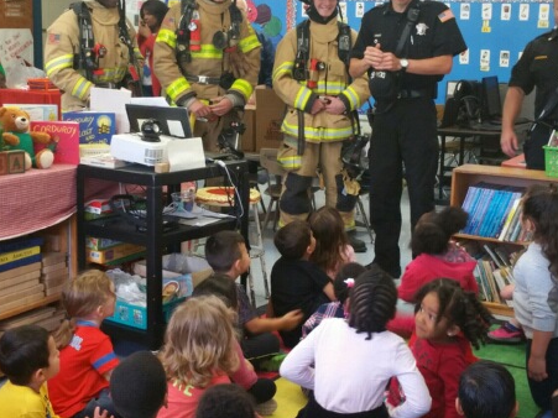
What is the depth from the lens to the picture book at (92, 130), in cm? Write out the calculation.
Edge pixels: (62, 119), (115, 119)
Actual span parallel to the image plane ~ 28.7 cm
Span in pixels = 115 - 62 = 53 px
Focal length ~ 940 px
Distance from the camera = focal length * actual span / span in pixels = 940 * 28.7 / 53 = 509.0 cm
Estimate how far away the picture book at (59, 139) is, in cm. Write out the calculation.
Edge pixels: (32, 132), (79, 132)
Actual span parallel to the image plane ~ 23.7 cm
Span in pixels = 79 - 32 = 47 px
Distance from the camera = focal length * actual span / span in pixels = 940 * 23.7 / 47 = 474.0 cm
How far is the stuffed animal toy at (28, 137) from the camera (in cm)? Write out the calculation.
Edge pixels: (0, 109), (53, 163)
Actual span parallel to the image plane ~ 37.5 cm
Span in pixels = sqrt((53 - 0)**2 + (163 - 109)**2) = 76 px
Distance from the camera = focal length * actual span / span in pixels = 940 * 37.5 / 76 = 463.8 cm
